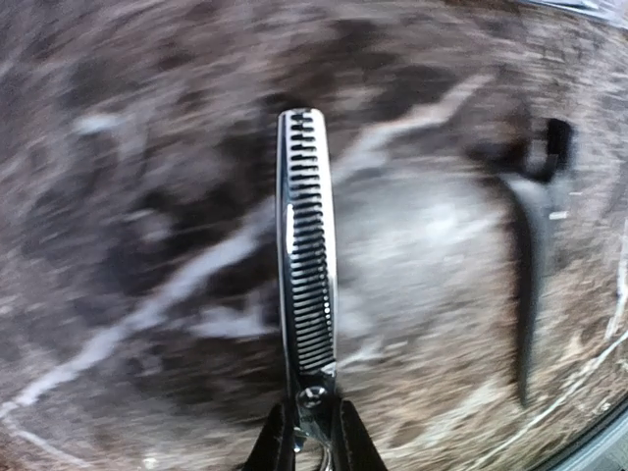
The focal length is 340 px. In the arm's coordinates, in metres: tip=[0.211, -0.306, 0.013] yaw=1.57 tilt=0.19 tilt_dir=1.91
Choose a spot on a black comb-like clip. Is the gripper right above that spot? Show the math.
Black comb-like clip: pixel (535, 245)
Where the gripper would land: (312, 410)
Offset right in the picture ≈ 0.068 m
Offset up in the picture ≈ 0.049 m
Picture right, in the arm's axes = (cos(yaw), sin(yaw)) = (cos(1.57), sin(1.57)) = (0.001, 1.000)
Picture up, in the arm's axes = (-sin(yaw), cos(yaw)) = (-1.000, 0.001)
Move = offset right × picture right + offset up × picture up = 0.068 × (0.001, 1.000) + 0.049 × (-1.000, 0.001) = (-0.049, 0.068) m
Target = tip + move = (0.211, -0.306) + (-0.049, 0.068) = (0.162, -0.238) m
Length of the move = √((-0.049)² + 0.068²) = 0.084 m
Lined up (within 0.02 m)? 0.084 ≥ 0.02, so no
